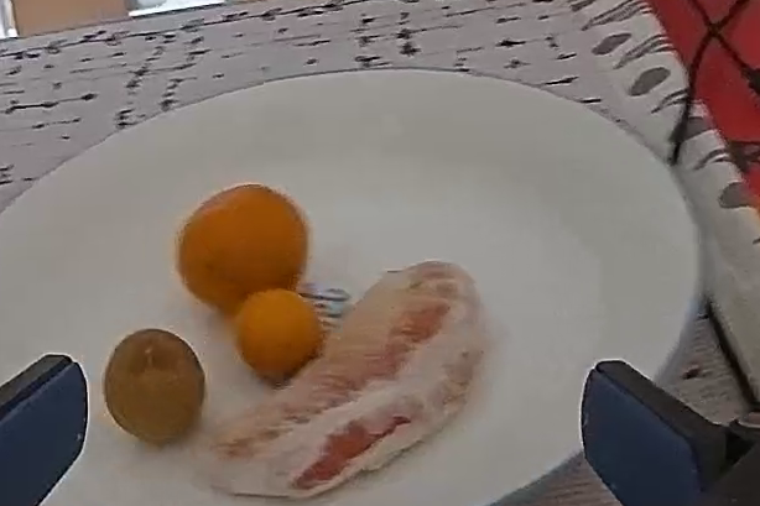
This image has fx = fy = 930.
With a horizontal ruler's zero at the left edge of the photo, which has the larger reading, the peeled pomelo segment or the round olive-brown fruit @ column 154, row 385? -> the peeled pomelo segment
Is there more horizontal room between the glossy white round plate @ column 552, row 175 and the right edge of the photo than between it and the left edge? -> no
If I put my fingers on the right side of the peeled pomelo segment, from the camera's view, are they between the peeled pomelo segment and the round olive-brown fruit @ column 154, row 385? -> no
If each half of the frame held a separate inventory, which half's inventory, left or right, would be missing the glossy white round plate @ column 552, row 175? -> left
